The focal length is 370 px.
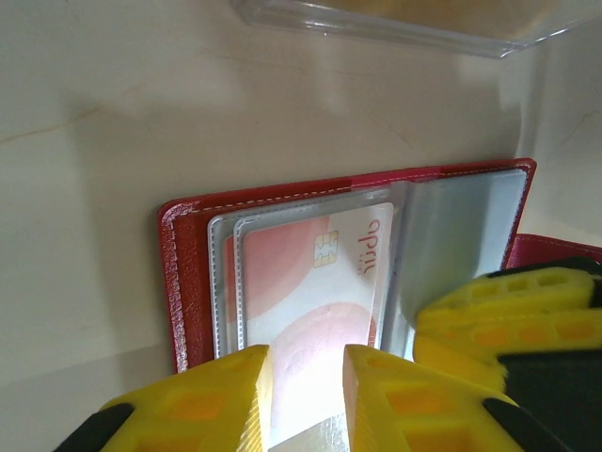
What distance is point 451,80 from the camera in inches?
4.93

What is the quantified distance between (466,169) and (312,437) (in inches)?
5.25

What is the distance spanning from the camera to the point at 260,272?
106 mm

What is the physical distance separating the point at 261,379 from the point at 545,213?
18.5 cm

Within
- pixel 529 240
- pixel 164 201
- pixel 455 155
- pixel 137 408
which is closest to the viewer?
pixel 137 408

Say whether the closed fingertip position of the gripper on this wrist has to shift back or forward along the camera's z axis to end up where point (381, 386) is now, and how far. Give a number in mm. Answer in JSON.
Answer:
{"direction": "back", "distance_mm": 24}

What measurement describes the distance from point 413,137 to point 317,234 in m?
0.049

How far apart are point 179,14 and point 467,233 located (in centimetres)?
12.6

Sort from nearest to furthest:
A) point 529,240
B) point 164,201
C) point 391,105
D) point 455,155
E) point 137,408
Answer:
point 137,408 < point 164,201 < point 391,105 < point 455,155 < point 529,240

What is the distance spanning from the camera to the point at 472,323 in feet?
0.442

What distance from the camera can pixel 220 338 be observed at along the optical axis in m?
0.107

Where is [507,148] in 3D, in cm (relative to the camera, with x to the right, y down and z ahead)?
(8.8, -3.3, 15.7)

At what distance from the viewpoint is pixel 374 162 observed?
0.400ft

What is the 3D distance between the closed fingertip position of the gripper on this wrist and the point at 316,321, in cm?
3.1

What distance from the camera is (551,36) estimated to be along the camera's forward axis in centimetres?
14.3

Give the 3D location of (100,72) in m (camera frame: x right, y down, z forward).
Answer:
(-0.041, -0.031, 0.075)

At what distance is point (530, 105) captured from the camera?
0.503ft

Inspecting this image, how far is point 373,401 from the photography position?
6.4 centimetres

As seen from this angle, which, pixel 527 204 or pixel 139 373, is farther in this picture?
pixel 527 204

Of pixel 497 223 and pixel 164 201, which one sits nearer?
pixel 164 201

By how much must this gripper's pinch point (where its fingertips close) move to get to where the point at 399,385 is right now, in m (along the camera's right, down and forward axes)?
(0.017, -0.004, -0.023)

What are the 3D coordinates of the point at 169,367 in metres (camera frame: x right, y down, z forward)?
(-0.040, 0.043, 0.111)

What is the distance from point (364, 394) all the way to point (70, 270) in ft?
0.236

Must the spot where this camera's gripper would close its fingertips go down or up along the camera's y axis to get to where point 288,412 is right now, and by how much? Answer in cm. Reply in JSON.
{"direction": "down", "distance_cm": 3.5}

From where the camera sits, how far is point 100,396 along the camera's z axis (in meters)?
0.103

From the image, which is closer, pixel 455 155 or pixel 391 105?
pixel 391 105
